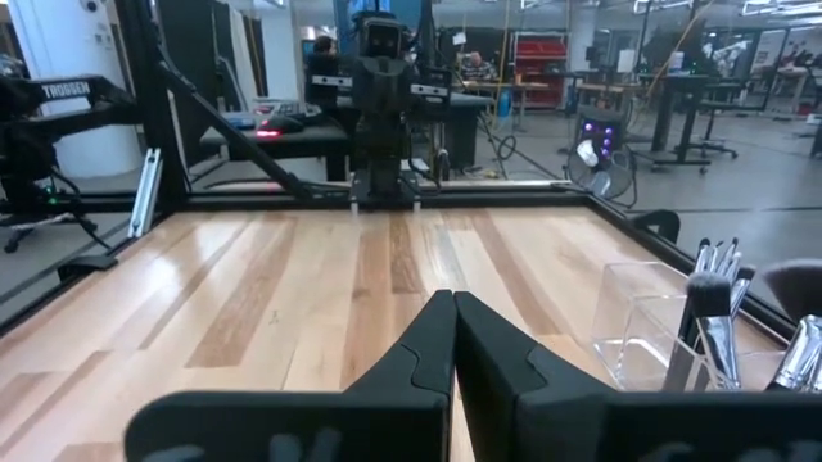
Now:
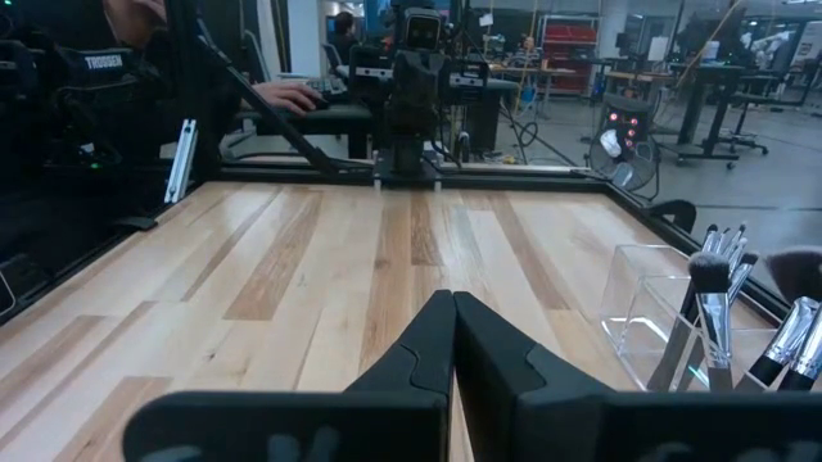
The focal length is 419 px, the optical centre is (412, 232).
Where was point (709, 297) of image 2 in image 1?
[711, 321]
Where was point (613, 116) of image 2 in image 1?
[588, 126]
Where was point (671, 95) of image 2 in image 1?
[641, 104]
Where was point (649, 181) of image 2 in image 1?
[627, 189]
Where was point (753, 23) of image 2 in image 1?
[712, 34]
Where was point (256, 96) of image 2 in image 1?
[222, 122]
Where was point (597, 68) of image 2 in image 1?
[569, 81]
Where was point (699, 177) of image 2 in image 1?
[674, 183]
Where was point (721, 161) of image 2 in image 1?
[694, 166]
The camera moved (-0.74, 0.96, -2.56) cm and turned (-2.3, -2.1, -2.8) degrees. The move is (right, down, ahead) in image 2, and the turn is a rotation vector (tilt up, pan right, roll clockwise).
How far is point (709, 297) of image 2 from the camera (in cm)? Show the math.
Match in image 1: (711, 321)
Lens distortion: small
With the camera's turn undone = (711, 321) rotated by (2.3, 2.1, 2.8) degrees = (728, 321)
Parallax in y = 321 - 297 = 24 px
Pixels from centre = 321 - 232 = 89 px
Depth = (focal length · move down - pixels from centre · move ahead) / parallax = (419 · 0.96 - 89 · (-2.56)) / 24 = (402.24 - (-227.84)) / 24 = 630.08 / 24 = 26.3 cm
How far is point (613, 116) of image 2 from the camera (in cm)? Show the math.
Match in image 1: (588, 126)
Lens distortion: small
With the camera's turn undone = (588, 126) rotated by (2.3, 2.1, 2.8) degrees = (614, 115)
Parallax in x = 614 - 613 = 1 px, too small to triangulate
Estimated depth ≈ 351.9 cm
